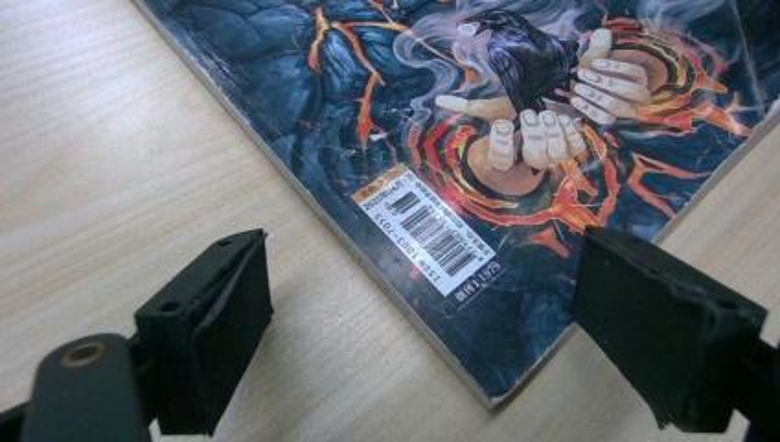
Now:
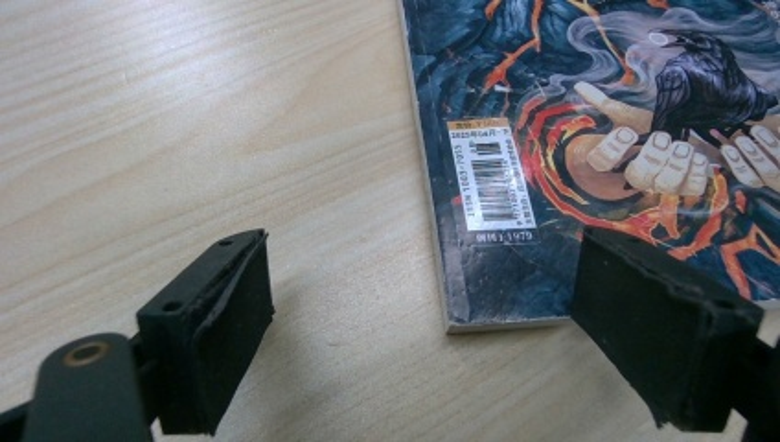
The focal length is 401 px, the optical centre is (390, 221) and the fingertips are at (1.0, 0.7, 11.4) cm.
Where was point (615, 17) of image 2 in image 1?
[423, 24]
